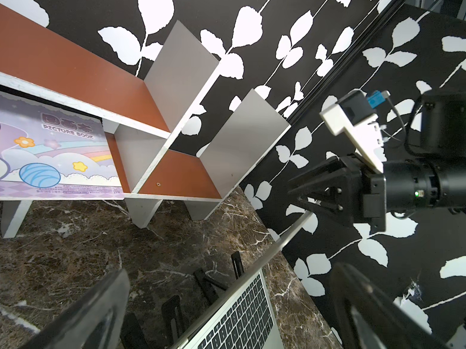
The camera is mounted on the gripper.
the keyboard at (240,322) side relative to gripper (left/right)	right
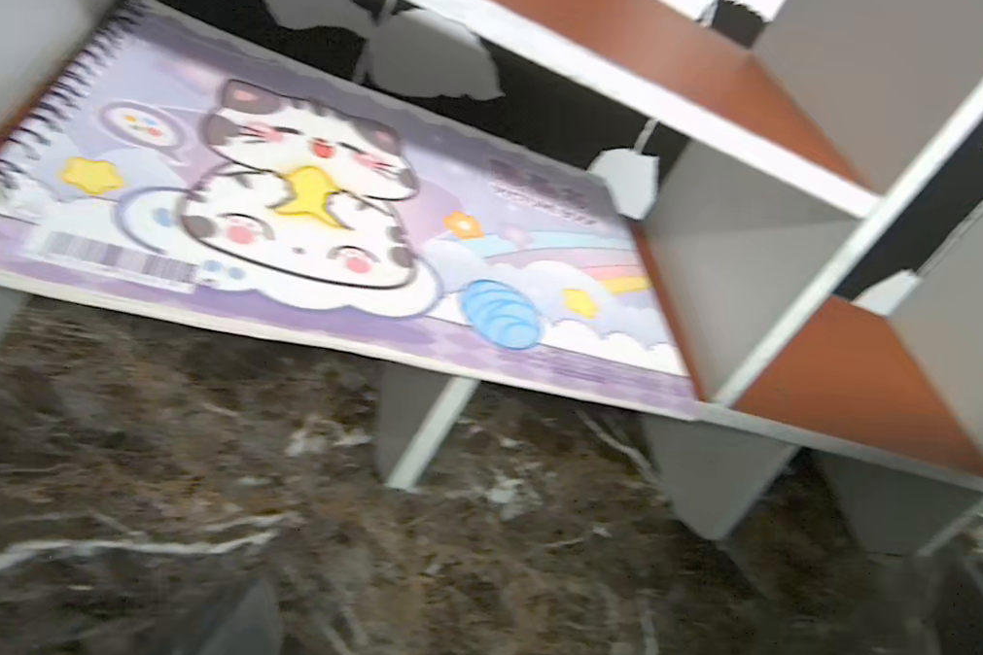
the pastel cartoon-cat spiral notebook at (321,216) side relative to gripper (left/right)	left
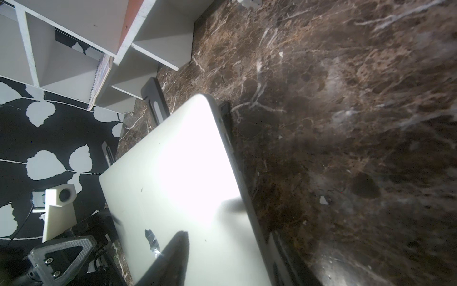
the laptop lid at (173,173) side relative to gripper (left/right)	left
